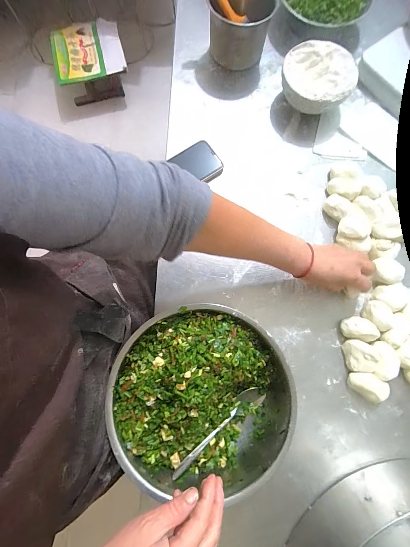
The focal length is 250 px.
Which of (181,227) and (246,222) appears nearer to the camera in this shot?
(181,227)

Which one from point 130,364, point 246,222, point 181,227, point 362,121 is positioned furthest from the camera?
point 362,121

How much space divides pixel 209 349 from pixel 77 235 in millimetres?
217

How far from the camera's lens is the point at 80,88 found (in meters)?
1.387

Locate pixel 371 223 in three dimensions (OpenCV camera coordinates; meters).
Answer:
(0.302, -0.091, 0.447)

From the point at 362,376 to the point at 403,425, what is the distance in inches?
4.40

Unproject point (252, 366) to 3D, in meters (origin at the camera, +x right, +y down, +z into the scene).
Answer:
(0.069, 0.135, 0.356)

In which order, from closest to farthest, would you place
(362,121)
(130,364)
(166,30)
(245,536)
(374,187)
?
(130,364) < (245,536) < (374,187) < (362,121) < (166,30)

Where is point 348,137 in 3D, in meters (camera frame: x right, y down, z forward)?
(0.298, -0.283, 0.511)

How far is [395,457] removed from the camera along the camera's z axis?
400 mm

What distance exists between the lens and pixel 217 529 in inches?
10.39

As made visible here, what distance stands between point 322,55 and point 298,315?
1.627 feet

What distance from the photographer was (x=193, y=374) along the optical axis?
0.328m

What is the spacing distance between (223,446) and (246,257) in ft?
0.925

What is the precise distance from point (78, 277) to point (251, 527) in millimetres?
476

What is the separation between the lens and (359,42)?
0.561m

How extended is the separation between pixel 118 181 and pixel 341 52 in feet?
1.738

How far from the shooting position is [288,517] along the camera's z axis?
0.386m

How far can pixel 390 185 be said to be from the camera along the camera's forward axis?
477 millimetres

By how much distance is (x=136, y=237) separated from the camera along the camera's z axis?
9.11 inches

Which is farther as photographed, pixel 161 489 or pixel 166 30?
pixel 166 30

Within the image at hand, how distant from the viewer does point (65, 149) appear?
171mm

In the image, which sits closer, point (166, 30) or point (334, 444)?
point (334, 444)
